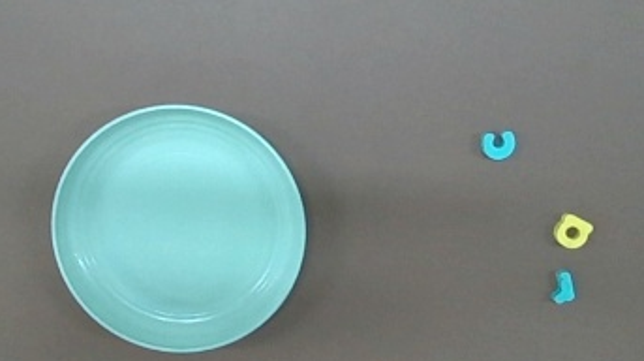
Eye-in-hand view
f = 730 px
Input: i wonder if the green plate is wider than 20 inches
Output: nope
Input: Tell me how far into the scene the green plate sits, measured from the camera.
Output: 23.0 inches
